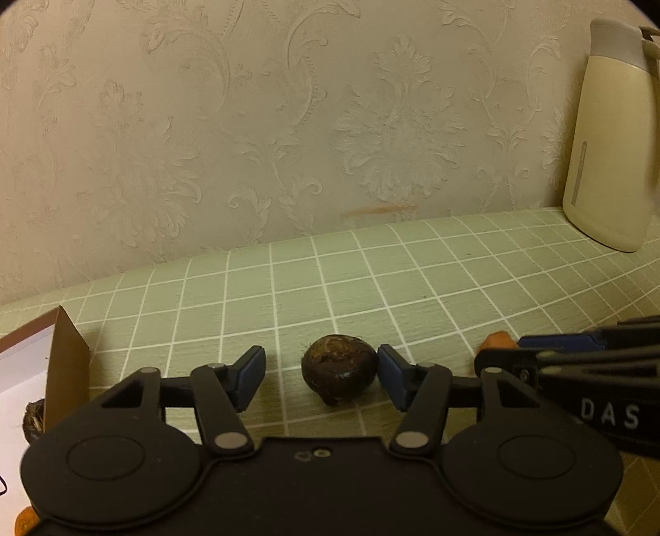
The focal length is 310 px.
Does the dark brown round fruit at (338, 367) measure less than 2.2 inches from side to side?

yep

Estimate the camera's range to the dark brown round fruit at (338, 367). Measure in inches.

around 5.2 inches

